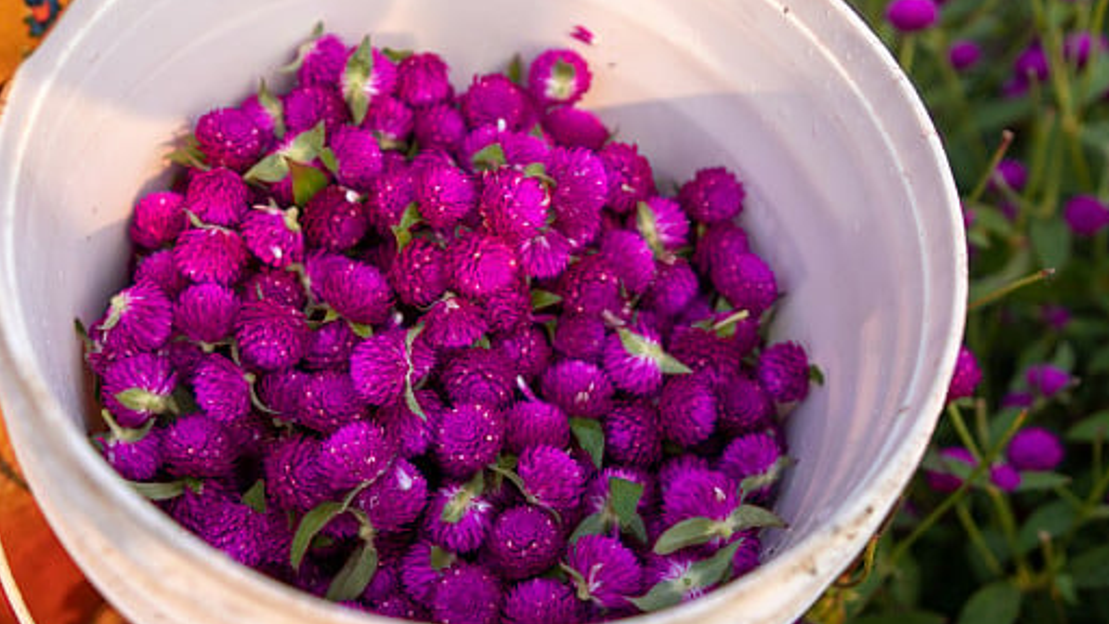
Would the pile of purple flowers go between two walls 12 centimeters apart? Reply YES or NO. NO
Give me the range from the camera to the pile of purple flowers. about 55.7 centimeters
